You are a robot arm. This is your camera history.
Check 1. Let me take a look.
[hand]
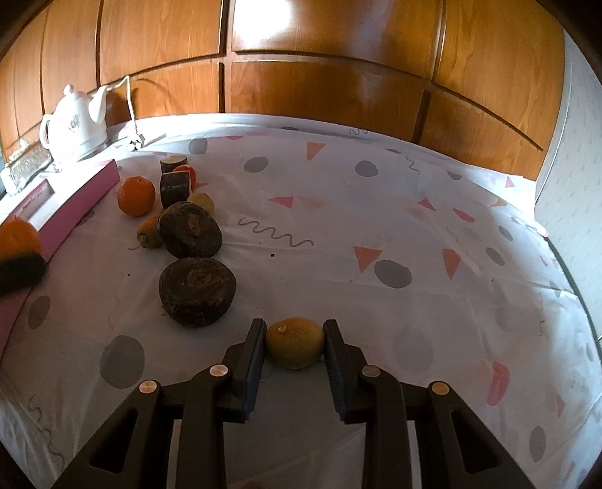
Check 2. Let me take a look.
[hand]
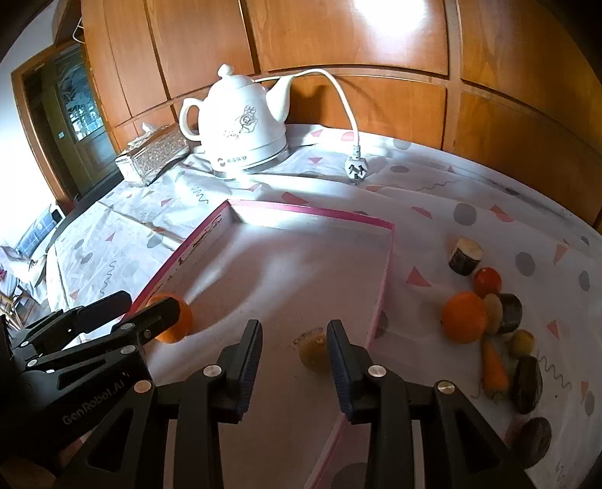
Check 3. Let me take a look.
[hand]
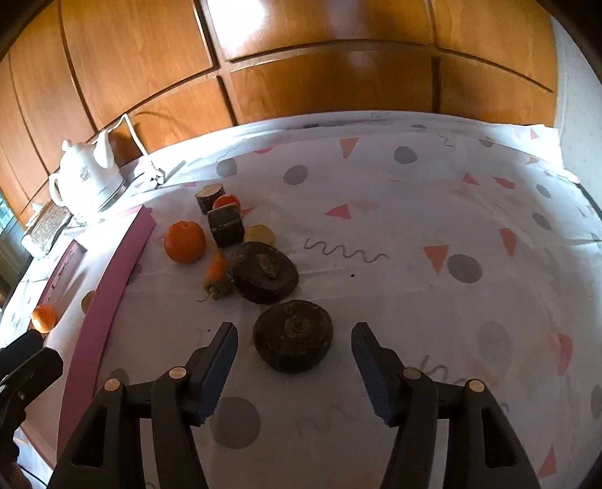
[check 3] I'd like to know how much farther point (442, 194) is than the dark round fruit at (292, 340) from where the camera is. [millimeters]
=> 101 mm.
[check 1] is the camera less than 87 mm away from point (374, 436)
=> Yes.
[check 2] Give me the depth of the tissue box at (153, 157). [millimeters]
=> 457 mm.
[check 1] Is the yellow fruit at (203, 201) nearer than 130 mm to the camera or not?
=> No.
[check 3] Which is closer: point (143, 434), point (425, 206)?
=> Point (143, 434).
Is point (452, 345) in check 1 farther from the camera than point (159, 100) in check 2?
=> No.
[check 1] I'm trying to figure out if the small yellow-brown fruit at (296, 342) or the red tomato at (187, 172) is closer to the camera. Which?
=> The small yellow-brown fruit.
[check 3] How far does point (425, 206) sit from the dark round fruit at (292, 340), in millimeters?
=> 178 mm.
